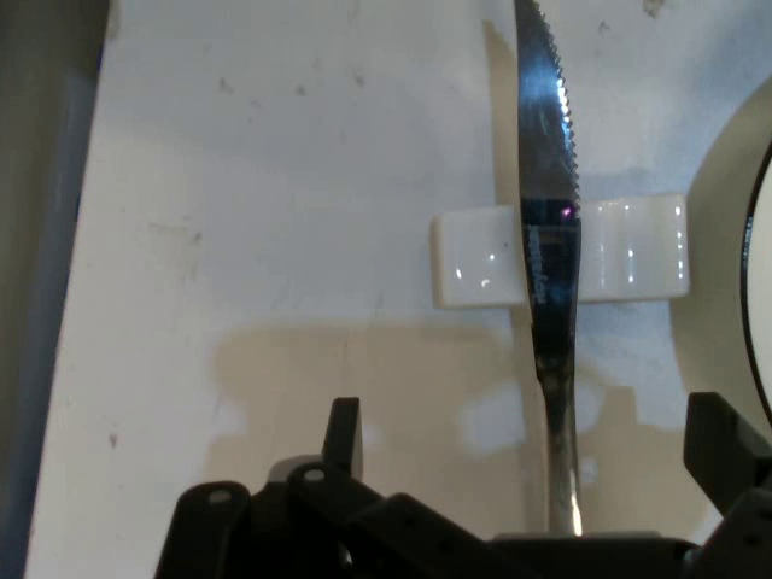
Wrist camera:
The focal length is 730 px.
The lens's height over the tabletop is 0.244 metres.
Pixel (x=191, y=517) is 0.134 metres above the tabletop.
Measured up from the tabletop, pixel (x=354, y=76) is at 0.000 metres.
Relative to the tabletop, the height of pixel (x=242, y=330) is 0.000 metres.
